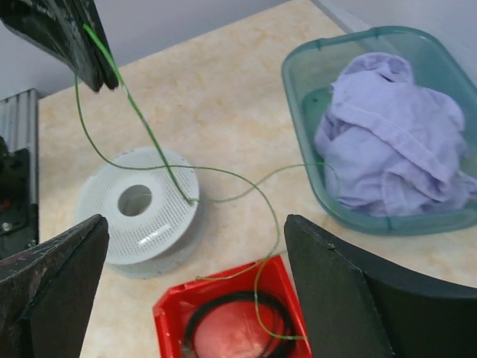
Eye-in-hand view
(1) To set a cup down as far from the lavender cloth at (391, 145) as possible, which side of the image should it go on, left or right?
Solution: left
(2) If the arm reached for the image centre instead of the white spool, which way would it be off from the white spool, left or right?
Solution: right
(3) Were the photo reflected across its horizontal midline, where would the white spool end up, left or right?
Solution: left
